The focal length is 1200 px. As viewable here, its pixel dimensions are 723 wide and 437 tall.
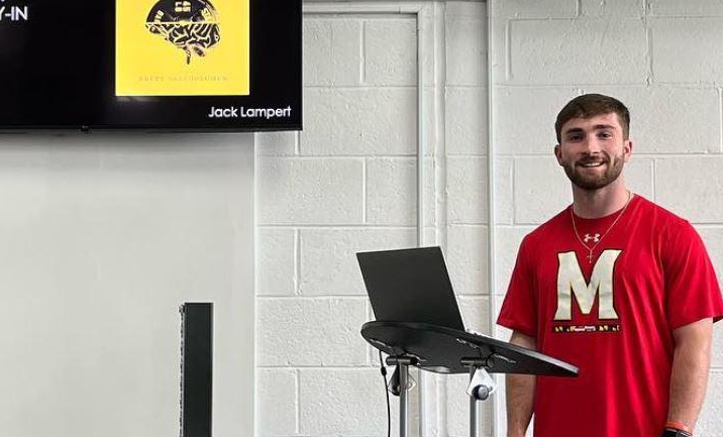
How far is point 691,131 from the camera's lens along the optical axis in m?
3.53

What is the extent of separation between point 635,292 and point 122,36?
1574mm

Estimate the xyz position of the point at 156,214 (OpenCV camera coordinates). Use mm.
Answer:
(-596, -11, 3442)

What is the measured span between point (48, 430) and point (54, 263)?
48 centimetres

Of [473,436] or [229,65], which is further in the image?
[229,65]

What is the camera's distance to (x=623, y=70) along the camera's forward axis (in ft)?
11.6

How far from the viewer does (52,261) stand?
342cm

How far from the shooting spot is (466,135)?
11.5ft

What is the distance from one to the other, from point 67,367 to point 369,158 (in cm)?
106

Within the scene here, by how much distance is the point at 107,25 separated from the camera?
3.35 metres

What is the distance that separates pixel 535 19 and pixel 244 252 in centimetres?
109

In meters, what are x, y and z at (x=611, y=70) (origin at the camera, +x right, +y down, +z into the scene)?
(0.72, -0.43, 3.53)

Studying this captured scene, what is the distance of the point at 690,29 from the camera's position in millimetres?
3544

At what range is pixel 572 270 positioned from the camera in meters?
2.84

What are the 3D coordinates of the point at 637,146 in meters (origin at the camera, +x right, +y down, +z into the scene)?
(0.79, -0.21, 3.51)

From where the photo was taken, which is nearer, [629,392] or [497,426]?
[629,392]

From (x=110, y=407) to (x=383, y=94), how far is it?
3.93 feet

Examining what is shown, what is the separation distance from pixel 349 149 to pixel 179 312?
0.68 meters

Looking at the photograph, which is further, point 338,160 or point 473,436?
point 338,160

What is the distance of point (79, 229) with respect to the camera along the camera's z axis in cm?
343

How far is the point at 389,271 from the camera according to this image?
2.58 meters
